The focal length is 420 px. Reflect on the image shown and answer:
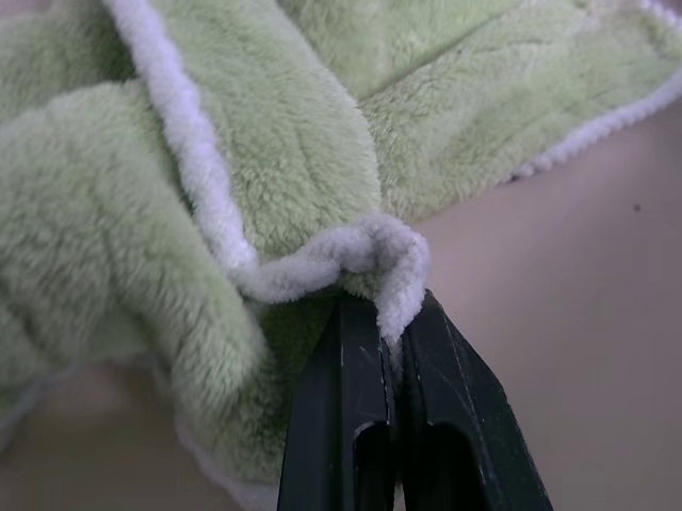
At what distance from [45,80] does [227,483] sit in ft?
0.305

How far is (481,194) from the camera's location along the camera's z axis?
130 millimetres

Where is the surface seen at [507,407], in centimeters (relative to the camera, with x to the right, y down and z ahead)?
(2.5, 2.2, 6.2)

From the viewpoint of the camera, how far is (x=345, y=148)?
94 mm

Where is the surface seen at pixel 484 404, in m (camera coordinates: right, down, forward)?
(0.021, 0.022, 0.062)

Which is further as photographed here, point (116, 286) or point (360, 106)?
point (360, 106)

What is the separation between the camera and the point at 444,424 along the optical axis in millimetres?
58

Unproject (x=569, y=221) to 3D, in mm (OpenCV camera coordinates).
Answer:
(78, -12, 143)

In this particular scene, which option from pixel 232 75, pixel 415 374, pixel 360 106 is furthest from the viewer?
pixel 360 106

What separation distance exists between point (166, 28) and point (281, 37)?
0.025m

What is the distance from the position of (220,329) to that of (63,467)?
4.7 centimetres

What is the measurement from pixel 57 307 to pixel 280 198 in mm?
43

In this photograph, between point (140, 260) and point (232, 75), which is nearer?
point (140, 260)

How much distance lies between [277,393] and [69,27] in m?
0.094

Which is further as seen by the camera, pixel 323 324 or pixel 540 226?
pixel 540 226

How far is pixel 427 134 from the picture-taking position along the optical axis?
11.9 cm

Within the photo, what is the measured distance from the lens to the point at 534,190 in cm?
14.0

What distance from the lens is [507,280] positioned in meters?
0.127

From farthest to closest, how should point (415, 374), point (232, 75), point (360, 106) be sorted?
point (360, 106) > point (232, 75) > point (415, 374)

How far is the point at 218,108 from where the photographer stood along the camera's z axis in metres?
0.085

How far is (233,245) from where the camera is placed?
0.260 ft

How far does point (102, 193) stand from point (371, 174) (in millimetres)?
54

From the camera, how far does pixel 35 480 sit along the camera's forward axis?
0.081 meters
